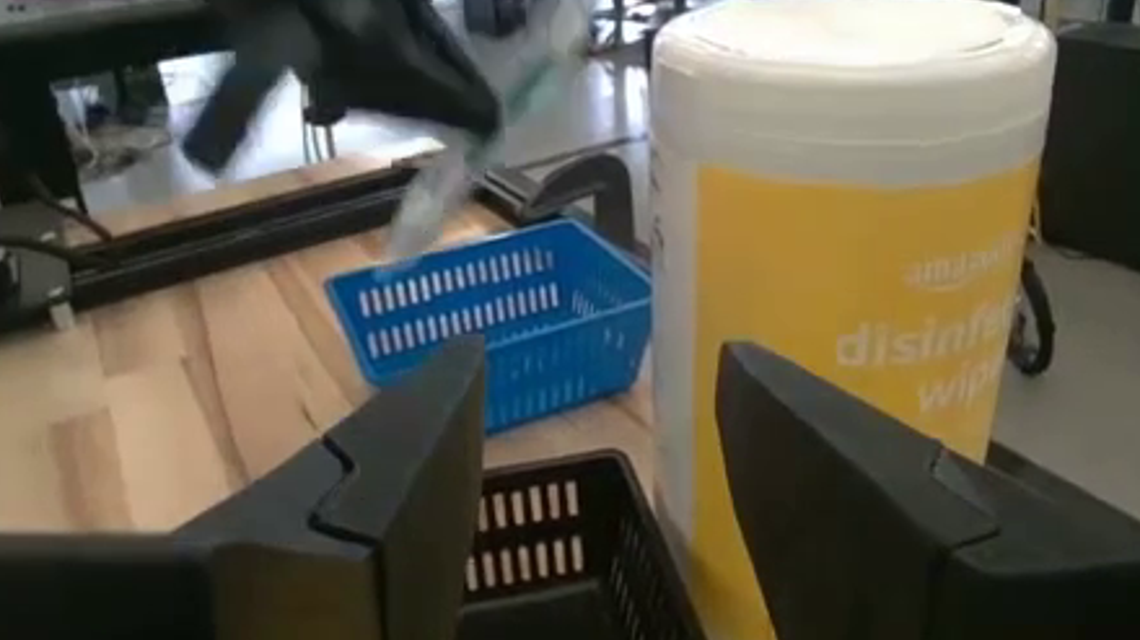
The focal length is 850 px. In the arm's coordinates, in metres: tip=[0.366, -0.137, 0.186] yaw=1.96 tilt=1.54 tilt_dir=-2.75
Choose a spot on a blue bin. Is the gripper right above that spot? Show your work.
Blue bin: at (496, 312)
Going straight down, the gripper lands: below the image
Offset right in the image ≈ -0.052 m
Offset up in the image ≈ 0.354 m
Image right, in the arm's axes = (cos(yaw), sin(yaw)) = (cos(1.96), sin(1.96)) = (-0.379, 0.925)
Image up, in the arm's axes = (-sin(yaw), cos(yaw)) = (-0.925, -0.379)
Move = offset right × image right + offset up × image up = -0.052 × (-0.379, 0.925) + 0.354 × (-0.925, -0.379) = (-0.308, -0.182) m
New position = tip + move = (0.366, -0.137) + (-0.308, -0.182) = (0.058, -0.319) m
Length of the move = √((-0.308)² + (-0.182)²) = 0.358 m
Lined up (within 0.02 m)? 0.358 ≥ 0.02, so no
